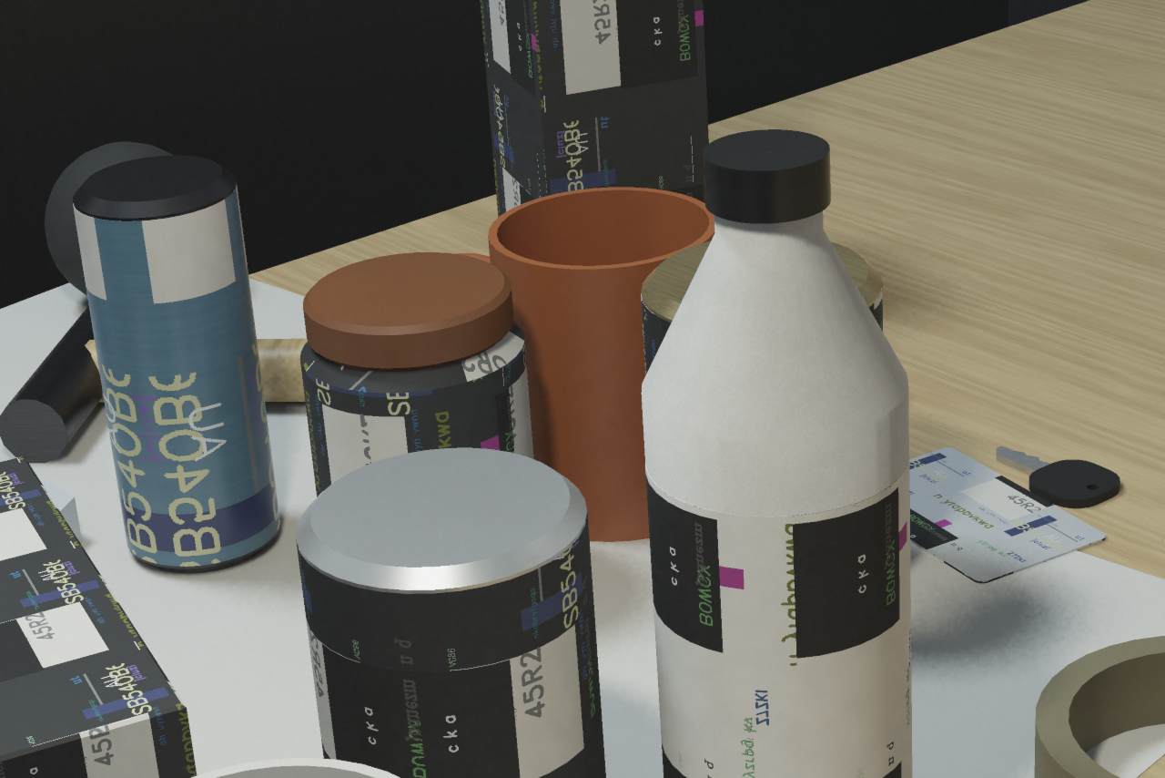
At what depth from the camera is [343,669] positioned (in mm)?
602

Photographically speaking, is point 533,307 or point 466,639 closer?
point 466,639

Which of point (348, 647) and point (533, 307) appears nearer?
point (348, 647)

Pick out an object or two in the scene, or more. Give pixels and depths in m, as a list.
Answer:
- key (1064, 479): 0.838 m
- can (178, 361): 0.786 m

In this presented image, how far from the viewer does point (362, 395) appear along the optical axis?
74.3cm

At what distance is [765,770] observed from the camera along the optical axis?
606 mm

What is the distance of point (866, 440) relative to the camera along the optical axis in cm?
57.5

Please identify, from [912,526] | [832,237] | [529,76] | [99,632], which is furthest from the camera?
[832,237]

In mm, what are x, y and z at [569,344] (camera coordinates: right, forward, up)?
(-4, 796, 15)

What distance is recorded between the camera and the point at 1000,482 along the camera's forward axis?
84.4 centimetres

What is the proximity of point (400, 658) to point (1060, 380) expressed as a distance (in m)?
0.41

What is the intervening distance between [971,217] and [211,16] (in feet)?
1.57

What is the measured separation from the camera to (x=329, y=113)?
4.640ft

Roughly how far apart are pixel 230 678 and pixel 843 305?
0.897 feet

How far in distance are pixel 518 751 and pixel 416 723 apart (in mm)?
27

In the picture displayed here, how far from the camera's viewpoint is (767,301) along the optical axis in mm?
569

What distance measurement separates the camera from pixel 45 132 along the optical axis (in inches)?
51.23

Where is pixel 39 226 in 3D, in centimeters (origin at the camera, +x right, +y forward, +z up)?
(-29.5, 131.5, 8.8)
